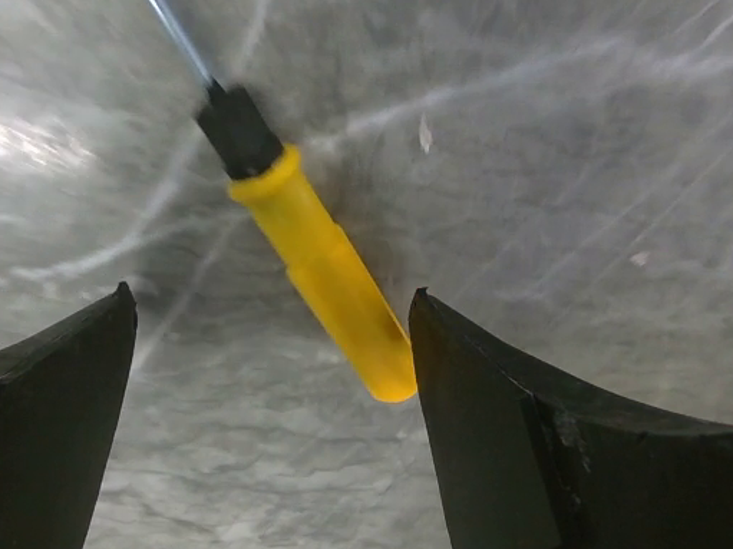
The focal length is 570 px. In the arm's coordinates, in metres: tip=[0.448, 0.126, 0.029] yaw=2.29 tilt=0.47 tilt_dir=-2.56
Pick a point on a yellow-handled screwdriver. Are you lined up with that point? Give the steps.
Yellow-handled screwdriver: pixel (327, 273)
Spot straight below the gripper: (268, 291)
Error right in the image ~ 0.014 m
Error up in the image ~ 0.013 m
Image right, in the arm's axes = (cos(yaw), sin(yaw)) = (cos(2.29), sin(2.29)) = (-0.659, 0.752)
Image up, in the arm's axes = (-sin(yaw), cos(yaw)) = (-0.752, -0.659)
Move = error right * image right + error up * image up = 0.014 * (-0.659, 0.752) + 0.013 * (-0.752, -0.659) = (-0.019, 0.002) m
Target = tip + move = (0.448, 0.126) + (-0.019, 0.002) = (0.429, 0.128) m
Distance to move = sqrt((-0.019)**2 + 0.002**2) = 0.019 m
Lined up (within 0.02 m)? 0.019 < 0.02, so yes
